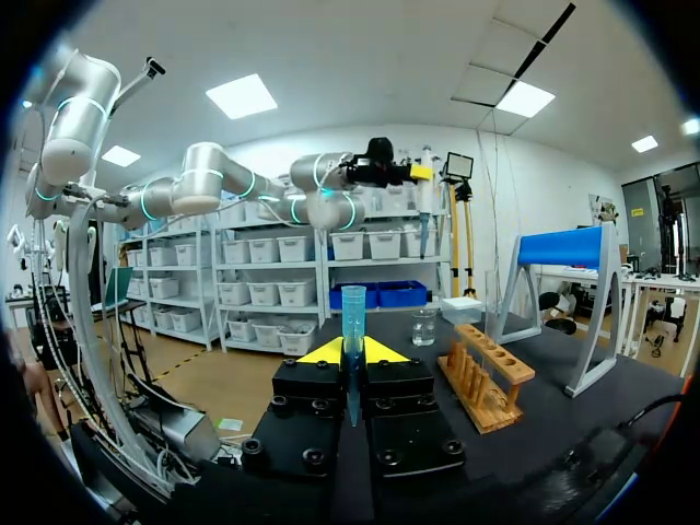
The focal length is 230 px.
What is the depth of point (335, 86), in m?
1.84
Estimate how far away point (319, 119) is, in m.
2.43
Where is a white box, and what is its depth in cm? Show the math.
Pixel: (346, 243)
Endpoints: (333, 246), (362, 246)
Size in pixels = 362 - 333 = 29 px
Actual size: about 25.4 cm
Distance from the camera = focal length * actual size / size in pixels = 230 * 25.4 / 29 = 201.4 cm
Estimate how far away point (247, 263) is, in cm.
215.5
